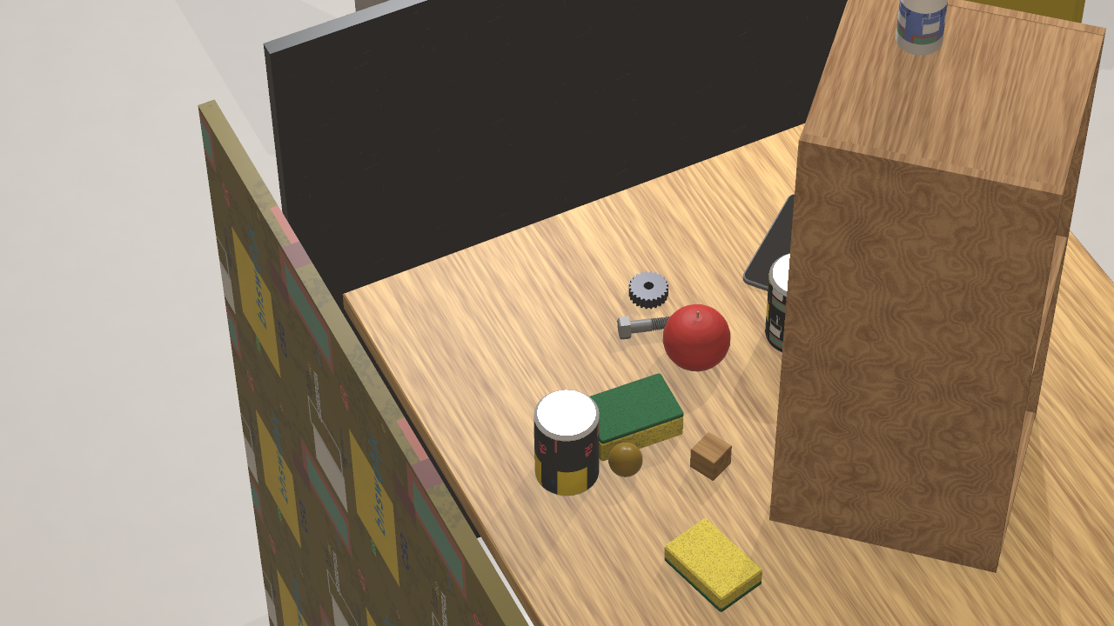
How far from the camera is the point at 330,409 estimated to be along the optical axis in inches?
127.56

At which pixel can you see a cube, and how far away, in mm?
(710, 456), 3430 mm

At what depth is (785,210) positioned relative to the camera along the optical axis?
12.184 feet

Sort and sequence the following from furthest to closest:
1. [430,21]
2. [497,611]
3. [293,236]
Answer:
[430,21]
[293,236]
[497,611]

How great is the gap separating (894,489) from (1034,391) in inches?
10.50

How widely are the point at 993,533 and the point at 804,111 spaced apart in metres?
0.918

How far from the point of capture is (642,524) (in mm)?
3408

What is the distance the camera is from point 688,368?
11.571ft

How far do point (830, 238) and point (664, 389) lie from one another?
1.660 feet

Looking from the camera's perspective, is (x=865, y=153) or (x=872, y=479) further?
(x=872, y=479)

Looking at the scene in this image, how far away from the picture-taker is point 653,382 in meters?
3.495

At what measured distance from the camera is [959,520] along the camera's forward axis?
3310 mm

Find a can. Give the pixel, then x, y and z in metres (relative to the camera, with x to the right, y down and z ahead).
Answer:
(567, 442), at (0.011, 0.145, 3.355)

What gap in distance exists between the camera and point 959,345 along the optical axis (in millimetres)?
3096

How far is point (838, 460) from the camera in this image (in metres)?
3.294

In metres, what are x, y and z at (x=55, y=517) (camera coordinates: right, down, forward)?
(-0.742, 0.303, 4.435)

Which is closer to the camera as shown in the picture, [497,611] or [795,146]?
[497,611]

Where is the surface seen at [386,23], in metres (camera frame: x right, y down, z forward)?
(-0.202, -0.345, 3.564)

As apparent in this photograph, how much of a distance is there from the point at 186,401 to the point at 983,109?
75.52 inches
